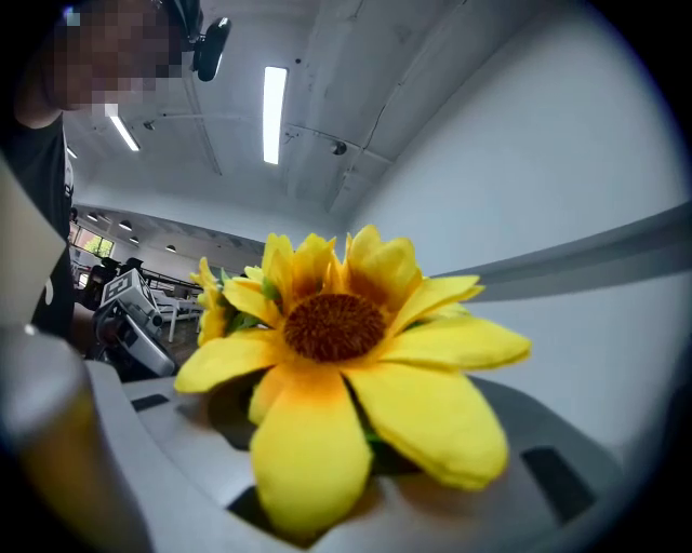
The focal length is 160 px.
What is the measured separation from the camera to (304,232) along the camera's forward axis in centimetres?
292.0

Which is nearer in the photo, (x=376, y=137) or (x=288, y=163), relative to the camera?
(x=376, y=137)

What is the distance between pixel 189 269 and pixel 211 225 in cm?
309.3

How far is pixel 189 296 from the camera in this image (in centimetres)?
264.4

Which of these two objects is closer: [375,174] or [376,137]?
[376,137]

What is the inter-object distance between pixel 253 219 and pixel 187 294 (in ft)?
6.653

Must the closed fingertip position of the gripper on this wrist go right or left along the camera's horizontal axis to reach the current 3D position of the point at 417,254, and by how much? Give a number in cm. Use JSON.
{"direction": "right", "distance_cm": 57.3}

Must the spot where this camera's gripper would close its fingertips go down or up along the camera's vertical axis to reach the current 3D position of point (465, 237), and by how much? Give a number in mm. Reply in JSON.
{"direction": "up", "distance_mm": 252}

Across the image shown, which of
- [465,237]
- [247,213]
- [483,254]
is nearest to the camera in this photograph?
[483,254]

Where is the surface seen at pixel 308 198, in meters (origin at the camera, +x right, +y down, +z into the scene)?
(-0.578, -1.464, 2.954)

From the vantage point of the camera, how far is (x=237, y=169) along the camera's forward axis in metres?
2.452

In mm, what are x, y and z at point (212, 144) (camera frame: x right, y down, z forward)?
(-2083, -2147, 1842)

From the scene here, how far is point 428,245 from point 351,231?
180.3 centimetres

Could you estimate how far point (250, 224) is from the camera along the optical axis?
261.8 centimetres

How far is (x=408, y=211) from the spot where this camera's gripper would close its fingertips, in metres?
1.465

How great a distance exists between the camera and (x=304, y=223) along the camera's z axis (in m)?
2.943

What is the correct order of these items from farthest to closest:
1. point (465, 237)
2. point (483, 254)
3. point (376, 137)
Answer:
point (376, 137), point (465, 237), point (483, 254)

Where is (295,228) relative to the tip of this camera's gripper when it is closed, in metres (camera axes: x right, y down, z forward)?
(-0.780, -0.888, 2.769)

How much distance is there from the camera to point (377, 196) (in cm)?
196.7

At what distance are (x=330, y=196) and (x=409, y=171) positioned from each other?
170.3 cm

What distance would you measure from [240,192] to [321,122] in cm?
209.1

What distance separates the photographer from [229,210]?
252.3cm

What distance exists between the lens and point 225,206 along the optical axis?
2.504 metres

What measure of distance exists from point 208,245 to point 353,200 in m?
4.794

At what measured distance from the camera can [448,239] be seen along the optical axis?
2.797ft

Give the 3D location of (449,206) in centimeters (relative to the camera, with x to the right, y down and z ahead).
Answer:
(69.7, -42.4, 87.1)

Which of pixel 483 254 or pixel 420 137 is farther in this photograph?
pixel 420 137
